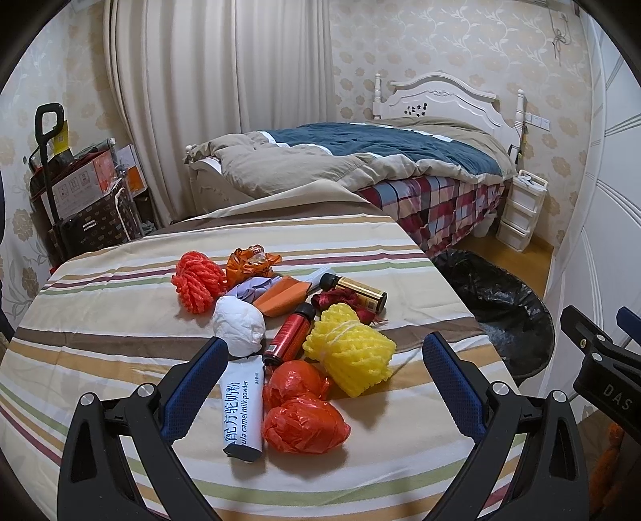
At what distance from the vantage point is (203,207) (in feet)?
4.956

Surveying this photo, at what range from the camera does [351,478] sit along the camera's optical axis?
0.119m

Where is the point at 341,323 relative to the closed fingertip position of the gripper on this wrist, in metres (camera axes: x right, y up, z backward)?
(0.014, -0.004, -0.042)

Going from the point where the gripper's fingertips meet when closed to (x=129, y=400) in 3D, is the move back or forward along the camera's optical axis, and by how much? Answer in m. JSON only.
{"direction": "back", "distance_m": 0.077}

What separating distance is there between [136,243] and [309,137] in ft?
3.017

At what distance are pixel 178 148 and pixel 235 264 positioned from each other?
1802 millimetres

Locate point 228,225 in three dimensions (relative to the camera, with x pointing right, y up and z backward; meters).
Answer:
(-0.161, 0.075, -0.398)

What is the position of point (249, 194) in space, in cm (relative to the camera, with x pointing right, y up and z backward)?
(-18.7, 19.5, -59.8)

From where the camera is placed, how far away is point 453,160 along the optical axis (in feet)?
2.629

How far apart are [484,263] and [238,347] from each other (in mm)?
456

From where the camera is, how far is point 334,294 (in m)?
0.227

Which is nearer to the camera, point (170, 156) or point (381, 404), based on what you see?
point (381, 404)

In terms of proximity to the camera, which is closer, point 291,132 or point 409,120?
point 291,132

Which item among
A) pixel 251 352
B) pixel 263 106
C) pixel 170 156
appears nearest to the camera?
pixel 251 352

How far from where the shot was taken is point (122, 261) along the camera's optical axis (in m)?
0.331

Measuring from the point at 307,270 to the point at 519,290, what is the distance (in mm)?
410

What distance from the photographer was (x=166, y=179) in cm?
153.1

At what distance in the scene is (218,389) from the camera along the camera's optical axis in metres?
0.175

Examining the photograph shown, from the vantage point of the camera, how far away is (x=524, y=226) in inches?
52.18

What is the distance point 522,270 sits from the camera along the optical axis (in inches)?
49.25

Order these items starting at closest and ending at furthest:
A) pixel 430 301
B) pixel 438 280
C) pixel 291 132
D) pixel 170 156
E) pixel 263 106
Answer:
pixel 430 301, pixel 438 280, pixel 291 132, pixel 170 156, pixel 263 106

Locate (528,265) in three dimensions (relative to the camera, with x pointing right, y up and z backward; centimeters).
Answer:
(146.9, 2.9, -129.2)

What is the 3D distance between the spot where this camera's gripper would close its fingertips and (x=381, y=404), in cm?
8.9

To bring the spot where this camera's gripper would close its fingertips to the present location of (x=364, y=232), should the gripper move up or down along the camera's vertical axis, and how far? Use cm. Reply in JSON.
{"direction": "up", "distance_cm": 9.1}

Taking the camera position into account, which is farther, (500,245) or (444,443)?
(500,245)

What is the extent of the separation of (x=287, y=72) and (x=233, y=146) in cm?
151.2

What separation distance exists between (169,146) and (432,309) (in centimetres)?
198.7
